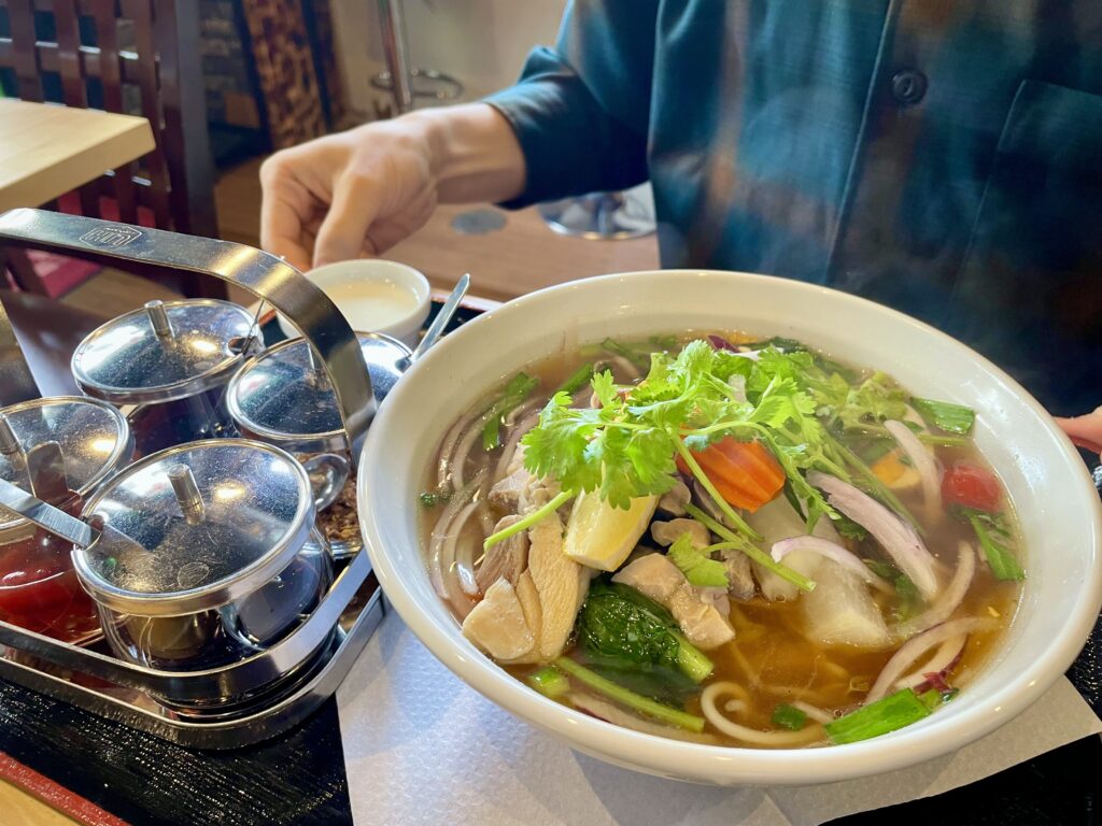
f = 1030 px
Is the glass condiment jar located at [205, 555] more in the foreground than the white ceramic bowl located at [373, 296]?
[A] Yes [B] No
A
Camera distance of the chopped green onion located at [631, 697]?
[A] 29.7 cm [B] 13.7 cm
A
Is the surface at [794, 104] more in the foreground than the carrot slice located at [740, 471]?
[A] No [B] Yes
A
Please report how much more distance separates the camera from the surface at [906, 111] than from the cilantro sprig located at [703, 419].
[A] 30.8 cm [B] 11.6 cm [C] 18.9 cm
B
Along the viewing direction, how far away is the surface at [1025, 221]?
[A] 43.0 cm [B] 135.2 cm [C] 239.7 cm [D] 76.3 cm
A
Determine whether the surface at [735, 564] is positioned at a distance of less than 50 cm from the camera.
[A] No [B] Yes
B
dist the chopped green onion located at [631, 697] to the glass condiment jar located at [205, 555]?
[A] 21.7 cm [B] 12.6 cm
B
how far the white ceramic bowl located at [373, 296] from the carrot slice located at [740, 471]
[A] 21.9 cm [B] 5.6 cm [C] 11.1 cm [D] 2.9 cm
A
